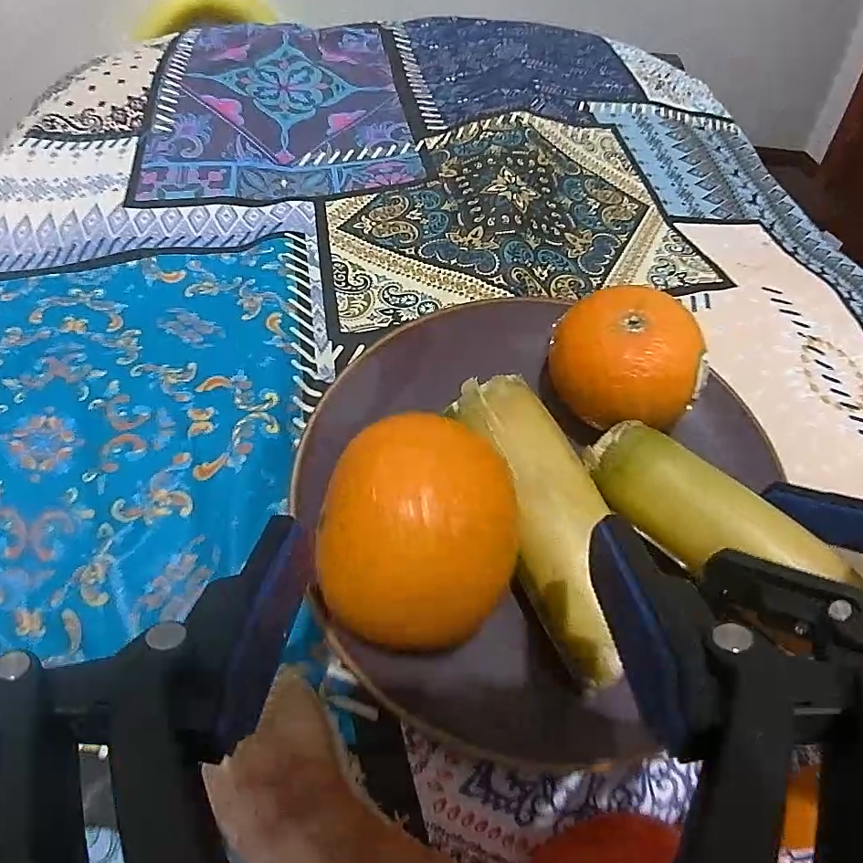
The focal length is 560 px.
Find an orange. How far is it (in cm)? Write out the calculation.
Pixel: (416, 520)
Edges: (323, 507), (515, 558)
Size in the image = sqrt((515 - 323)^2 + (558 - 507)^2) = 199 px
True size: about 5.3 cm
Distance = focal length * true size / size in the image = 560 * 5.3 / 199 = 14.9 cm
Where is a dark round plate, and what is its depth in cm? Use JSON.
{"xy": [498, 698], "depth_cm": 15.6}
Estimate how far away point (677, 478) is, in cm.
17.8
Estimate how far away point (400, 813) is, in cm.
13.7
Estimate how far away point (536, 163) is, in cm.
34.9
